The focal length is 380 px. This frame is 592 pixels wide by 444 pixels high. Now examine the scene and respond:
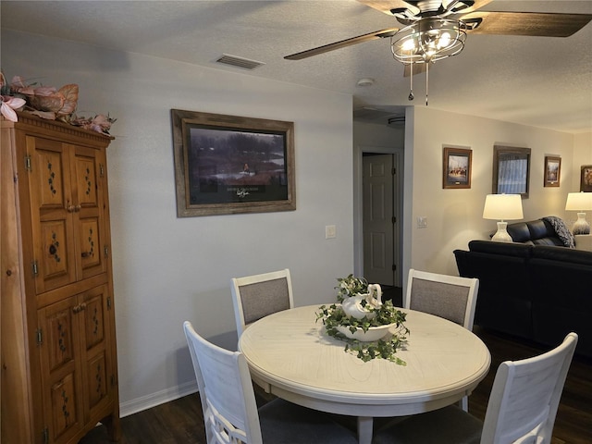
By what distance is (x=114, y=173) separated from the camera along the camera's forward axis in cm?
236

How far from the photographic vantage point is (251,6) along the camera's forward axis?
1.78 meters

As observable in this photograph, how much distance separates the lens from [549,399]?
1301mm

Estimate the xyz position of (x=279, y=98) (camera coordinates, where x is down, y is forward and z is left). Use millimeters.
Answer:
(-994, 3047, 130)

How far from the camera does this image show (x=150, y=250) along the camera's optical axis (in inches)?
98.8

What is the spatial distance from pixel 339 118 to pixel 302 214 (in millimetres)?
956

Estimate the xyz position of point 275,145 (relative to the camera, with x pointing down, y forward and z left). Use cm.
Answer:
(-61, 304, 17)

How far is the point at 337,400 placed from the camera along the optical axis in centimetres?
132

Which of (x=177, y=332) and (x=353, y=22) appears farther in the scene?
(x=177, y=332)

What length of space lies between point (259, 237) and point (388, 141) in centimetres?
298

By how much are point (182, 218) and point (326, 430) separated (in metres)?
1.67

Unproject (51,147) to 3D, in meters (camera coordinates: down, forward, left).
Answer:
(-0.33, 1.67, 1.08)

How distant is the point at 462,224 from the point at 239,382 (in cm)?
418

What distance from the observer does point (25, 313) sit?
1.55 metres

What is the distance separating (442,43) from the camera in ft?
4.99

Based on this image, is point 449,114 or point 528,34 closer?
point 528,34

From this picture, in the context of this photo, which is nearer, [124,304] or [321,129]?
[124,304]

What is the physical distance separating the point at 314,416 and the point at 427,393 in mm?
544

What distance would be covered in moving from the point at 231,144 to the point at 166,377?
5.64ft

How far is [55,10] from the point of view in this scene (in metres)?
1.81

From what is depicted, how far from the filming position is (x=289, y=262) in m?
3.19

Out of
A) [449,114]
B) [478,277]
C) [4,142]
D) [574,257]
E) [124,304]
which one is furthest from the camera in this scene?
[449,114]

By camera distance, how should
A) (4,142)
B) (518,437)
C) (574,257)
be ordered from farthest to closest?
1. (574,257)
2. (4,142)
3. (518,437)
